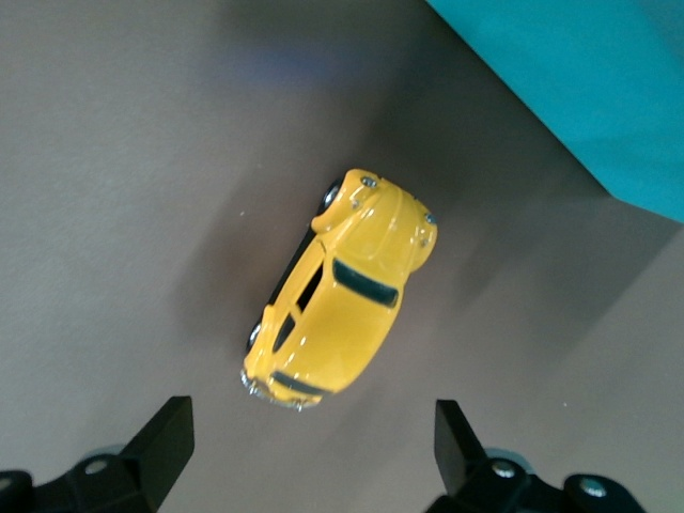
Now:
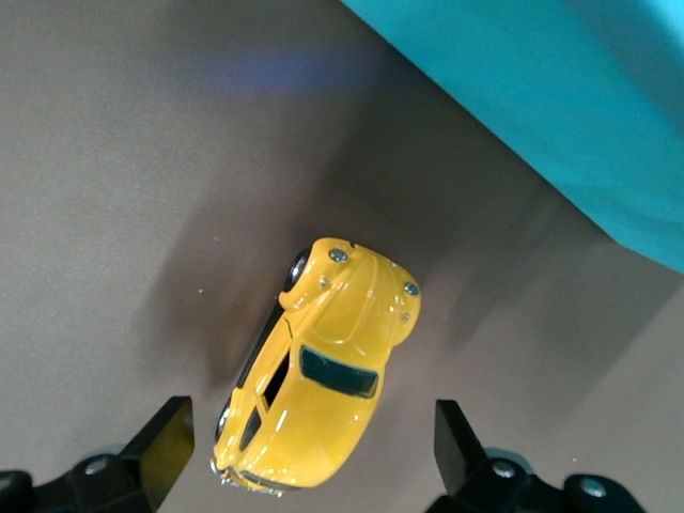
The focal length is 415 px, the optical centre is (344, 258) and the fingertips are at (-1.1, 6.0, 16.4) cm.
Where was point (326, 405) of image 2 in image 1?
[353, 311]
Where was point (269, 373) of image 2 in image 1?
[302, 284]
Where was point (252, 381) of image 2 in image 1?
[284, 296]
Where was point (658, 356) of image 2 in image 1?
[646, 310]
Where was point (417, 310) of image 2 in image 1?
[434, 238]
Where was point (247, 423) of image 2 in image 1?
[280, 330]
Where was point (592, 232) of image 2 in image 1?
[595, 190]
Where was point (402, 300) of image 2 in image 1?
[422, 229]
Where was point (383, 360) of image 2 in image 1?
[402, 280]
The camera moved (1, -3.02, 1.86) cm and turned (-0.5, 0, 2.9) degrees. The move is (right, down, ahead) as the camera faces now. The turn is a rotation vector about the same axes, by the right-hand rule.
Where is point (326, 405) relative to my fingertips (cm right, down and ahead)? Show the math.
Match in image 1: (353, 311)
Lens distortion: small
Without the rotation = (353, 311) rotated by (0.5, 0, -2.9) degrees = (356, 307)
Parallax in y = 307 - 405 = -98 px
Pixels from centre = 307 - 258 = 49 px
Depth = (focal length × move down - pixels from centre × move ahead) / parallax = (415 × (-3.02) - 49 × 1.86) / (-98) = (-1253.3 - 91.14) / (-98) = -1344.44 / (-98) = 13.7 cm
Right of the camera = (x - centre x) × depth / focal length = (326 - 344) × 13.7 / 415 = -0.6 cm
Down from the camera = (y - centre y) × depth / focal length = (405 - 258) × 13.7 / 415 = 4.9 cm
From the fingertips = (right, down, depth) - fingertips = (-0.6, 4.9, 13.7) - (-1.1, 6.0, 16.4) = (0.5, -1.1, -2.7) cm
Between the fingers? maybe
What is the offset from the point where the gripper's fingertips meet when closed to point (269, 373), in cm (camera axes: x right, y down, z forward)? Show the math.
Match in image 1: (302, 284)
Lens distortion: small
Without the rotation = (302, 284) rotated by (0.5, 0, -2.9) degrees = (303, 282)
Parallax in y = 282 - 373 = -91 px
Pixels from centre = 282 - 258 = 24 px
Depth = (focal length × move down - pixels from centre × move ahead) / parallax = (415 × (-3.02) - 24 × 1.86) / (-91) = (-1253.3 - 44.64) / (-91) = -1297.94 / (-91) = 14.3 cm
Right of the camera = (x - centre x) × depth / focal length = (269 - 344) × 14.3 / 415 = -2.6 cm
Down from the camera = (y - centre y) × depth / focal length = (373 - 258) × 14.3 / 415 = 4.0 cm
From the fingertips = (right, down, depth) - fingertips = (-2.6, 4.0, 14.3) - (-1.1, 6.0, 16.4) = (-1.5, -2.0, -2.1) cm
Between the fingers? no
